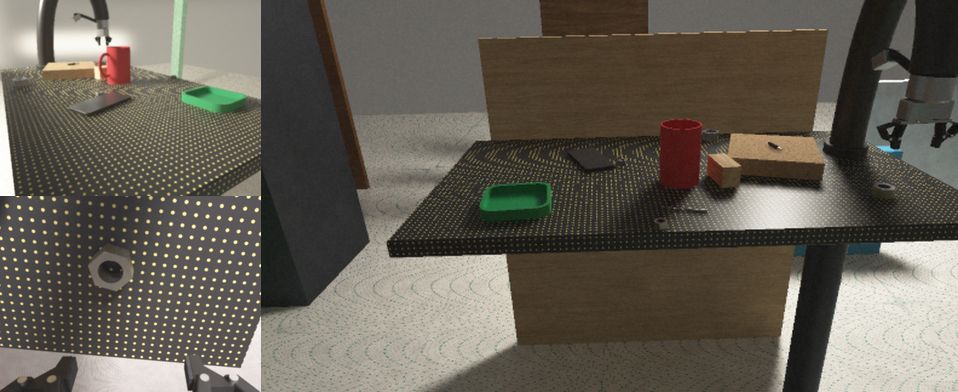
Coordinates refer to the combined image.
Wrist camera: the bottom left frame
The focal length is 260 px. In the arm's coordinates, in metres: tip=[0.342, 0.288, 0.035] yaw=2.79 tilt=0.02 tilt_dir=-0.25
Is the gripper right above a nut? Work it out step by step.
Nut: at (106, 276)
Going straight down, the gripper lands at: (137, 285)
Error right in the picture ≈ -0.025 m
Error up in the picture ≈ 0.013 m
Picture right, in the arm's axes = (cos(yaw), sin(yaw)) = (cos(2.79), sin(2.79)) = (-0.939, 0.344)
Picture up, in the arm's axes = (-sin(yaw), cos(yaw)) = (-0.344, -0.939)
Move = error right * picture right + error up * picture up = -0.025 * (-0.939, 0.344) + 0.013 * (-0.344, -0.939) = (0.019, -0.021) m
Target = tip + move = (0.342, 0.288) + (0.019, -0.021) = (0.361, 0.267) m
Length of the move = sqrt(0.019^2 + (-0.021)^2) = 0.028 m
Lined up (within 0.02 m)? 0.028 >= 0.02, so no
